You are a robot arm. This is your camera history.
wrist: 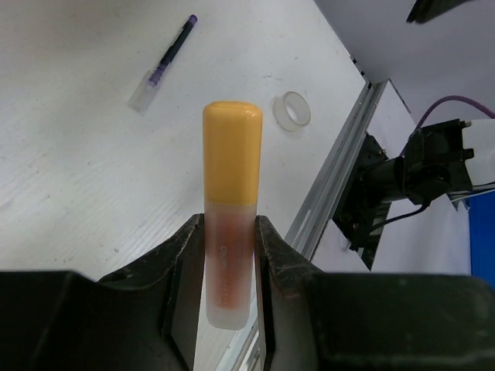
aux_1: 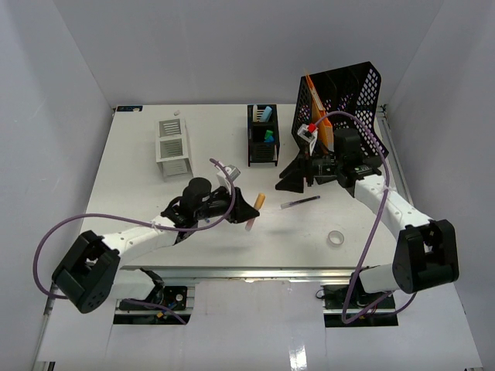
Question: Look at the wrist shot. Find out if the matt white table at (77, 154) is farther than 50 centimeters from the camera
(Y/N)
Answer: N

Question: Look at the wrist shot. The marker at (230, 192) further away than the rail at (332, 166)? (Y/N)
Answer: N

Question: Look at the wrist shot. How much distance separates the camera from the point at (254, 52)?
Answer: 39.3 centimeters

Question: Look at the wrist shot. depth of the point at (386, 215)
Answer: 49.7 centimeters

